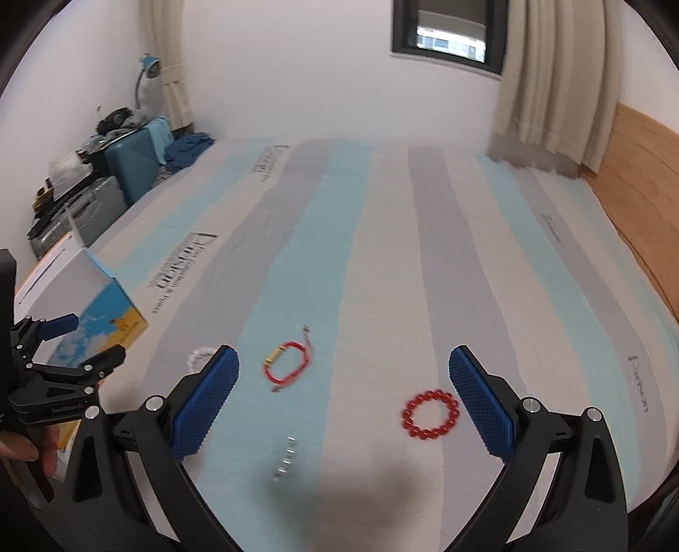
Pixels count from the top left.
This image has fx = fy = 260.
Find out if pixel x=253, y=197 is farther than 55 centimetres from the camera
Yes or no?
yes
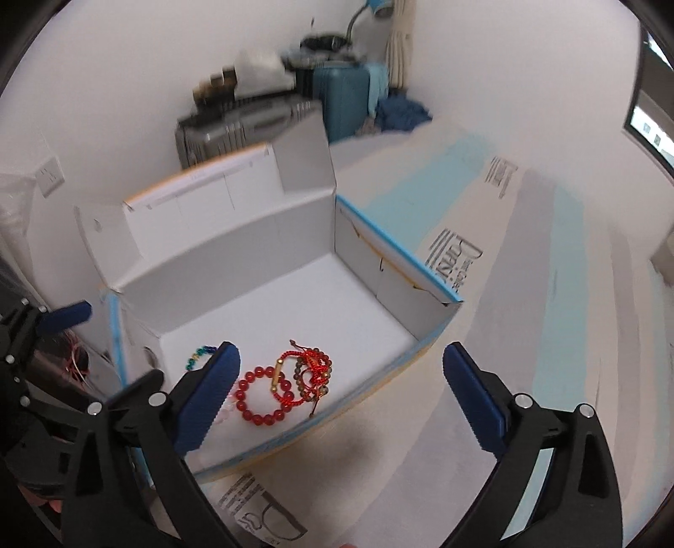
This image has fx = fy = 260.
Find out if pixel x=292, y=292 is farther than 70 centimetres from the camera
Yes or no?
no
